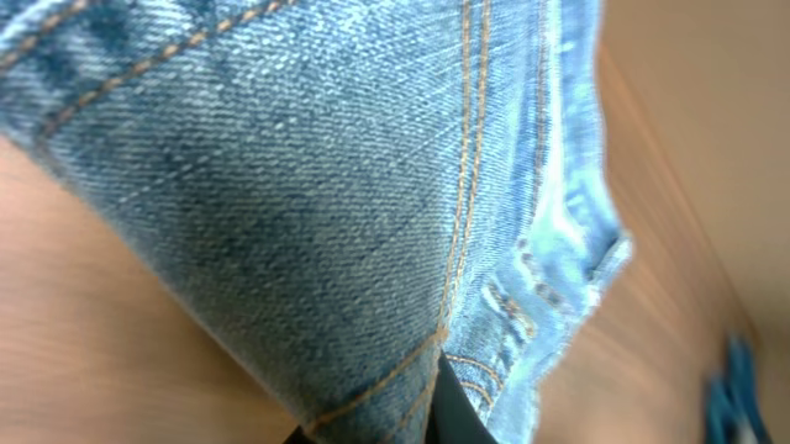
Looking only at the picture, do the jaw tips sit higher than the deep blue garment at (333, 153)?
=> no
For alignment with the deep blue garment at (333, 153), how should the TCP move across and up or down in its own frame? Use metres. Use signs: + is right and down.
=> (-0.014, -0.046)
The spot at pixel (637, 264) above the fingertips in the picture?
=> yes
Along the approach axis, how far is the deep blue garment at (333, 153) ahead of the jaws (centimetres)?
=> 2.0
